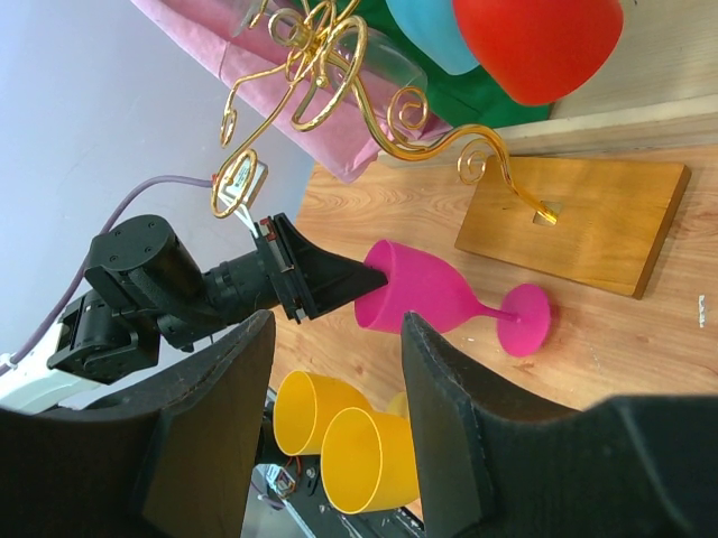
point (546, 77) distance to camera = 270 millimeters
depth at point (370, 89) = 422 millimeters
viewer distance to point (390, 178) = 710 millimeters
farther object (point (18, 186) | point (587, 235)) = point (18, 186)
